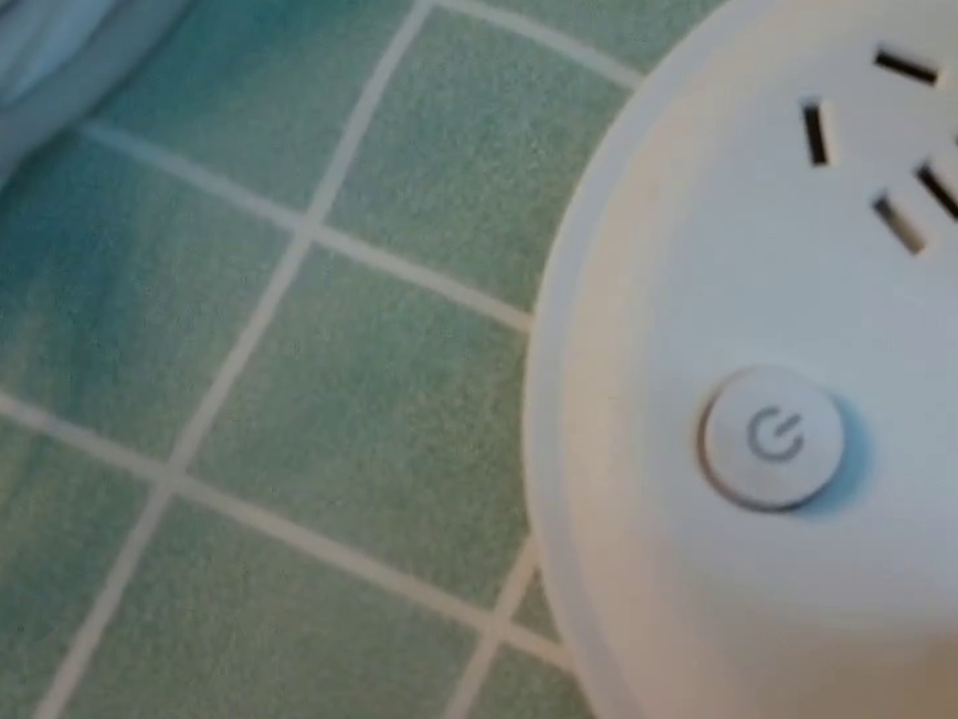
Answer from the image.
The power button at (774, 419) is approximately 0.6 in in width.
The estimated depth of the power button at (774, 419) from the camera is 5.0 in.
